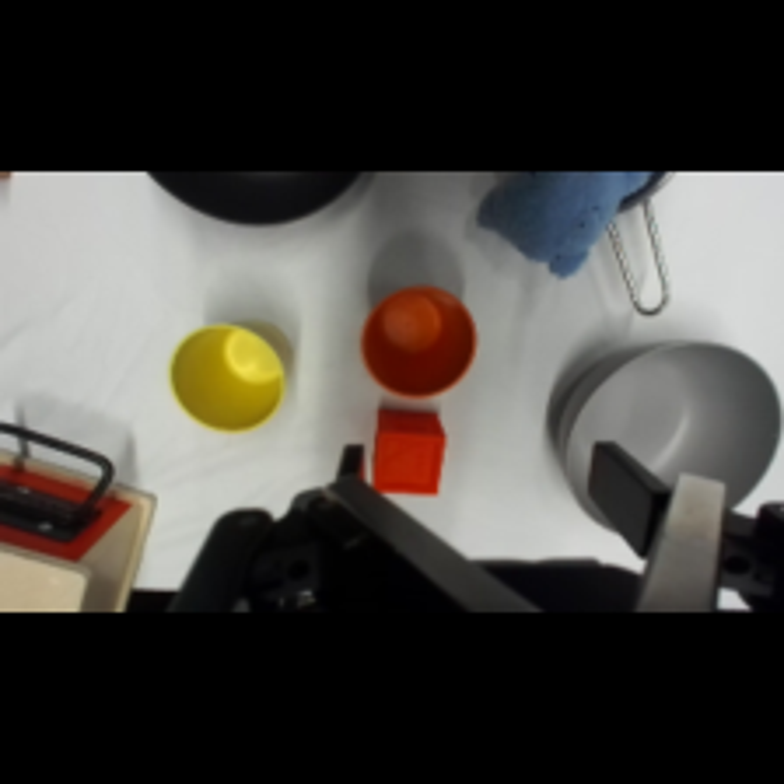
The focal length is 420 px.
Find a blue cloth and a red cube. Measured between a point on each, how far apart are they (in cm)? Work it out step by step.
Blue cloth: at (558, 218), depth ~ 25.6 cm
Red cube: at (411, 449), depth ~ 35.2 cm
Difference in the image plane ~ 17.4 cm
Depth difference = 35.2 - 25.6 = 9.6 cm
Total distance = sqrt(difference in the image plane**2 + depth difference**2) = sqrt(17.4**2 + 9.6**2) = 19.9 cm
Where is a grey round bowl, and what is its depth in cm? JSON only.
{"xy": [673, 411], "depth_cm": 39.7}
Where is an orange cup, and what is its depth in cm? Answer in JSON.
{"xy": [418, 341], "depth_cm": 36.8}
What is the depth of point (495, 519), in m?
0.43
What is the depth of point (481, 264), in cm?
35.2
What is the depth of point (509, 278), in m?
0.36
